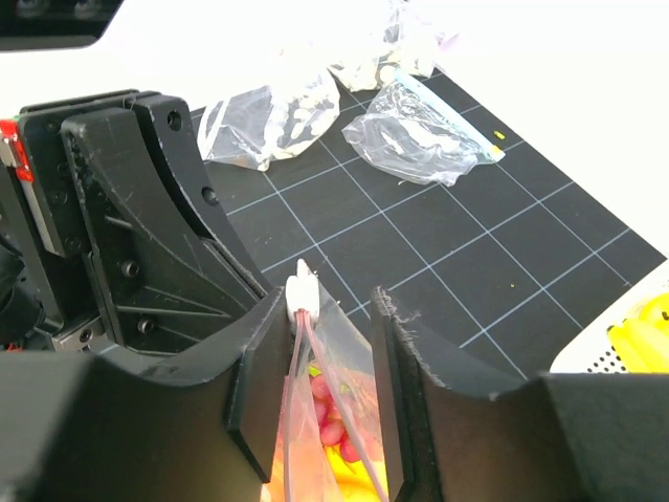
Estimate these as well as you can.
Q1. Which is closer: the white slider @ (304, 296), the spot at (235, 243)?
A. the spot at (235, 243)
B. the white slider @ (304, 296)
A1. B

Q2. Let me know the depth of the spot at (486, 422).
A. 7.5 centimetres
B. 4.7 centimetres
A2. B

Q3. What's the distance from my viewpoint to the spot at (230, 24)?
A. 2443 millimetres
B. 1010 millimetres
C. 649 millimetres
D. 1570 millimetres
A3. C

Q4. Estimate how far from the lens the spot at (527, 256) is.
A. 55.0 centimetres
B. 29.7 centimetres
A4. A

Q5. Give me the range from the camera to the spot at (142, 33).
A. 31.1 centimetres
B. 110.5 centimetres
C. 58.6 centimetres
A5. C

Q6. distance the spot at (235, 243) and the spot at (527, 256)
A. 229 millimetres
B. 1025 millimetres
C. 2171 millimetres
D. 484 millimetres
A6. D

